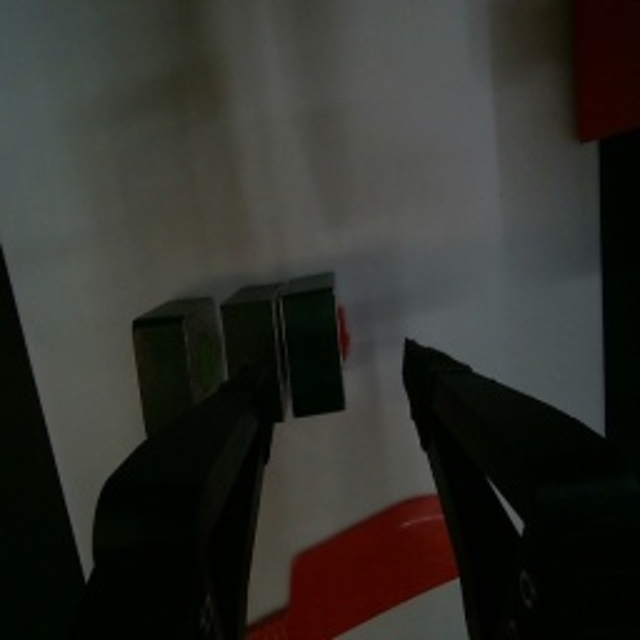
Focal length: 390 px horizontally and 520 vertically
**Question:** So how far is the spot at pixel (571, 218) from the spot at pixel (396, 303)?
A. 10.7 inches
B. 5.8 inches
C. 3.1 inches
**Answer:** C.

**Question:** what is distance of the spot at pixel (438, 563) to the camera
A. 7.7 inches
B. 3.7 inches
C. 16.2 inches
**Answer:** A.

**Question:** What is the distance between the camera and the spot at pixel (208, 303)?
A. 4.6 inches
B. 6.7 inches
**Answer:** B.

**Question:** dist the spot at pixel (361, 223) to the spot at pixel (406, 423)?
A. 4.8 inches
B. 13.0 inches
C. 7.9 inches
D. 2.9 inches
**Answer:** D.

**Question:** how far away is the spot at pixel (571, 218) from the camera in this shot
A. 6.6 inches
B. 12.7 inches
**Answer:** A.

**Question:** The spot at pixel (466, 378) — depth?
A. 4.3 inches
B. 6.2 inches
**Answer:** A.

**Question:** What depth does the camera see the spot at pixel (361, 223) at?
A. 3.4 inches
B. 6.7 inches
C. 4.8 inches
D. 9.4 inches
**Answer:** B.

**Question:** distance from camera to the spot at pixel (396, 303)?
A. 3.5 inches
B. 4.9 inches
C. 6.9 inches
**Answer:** C.

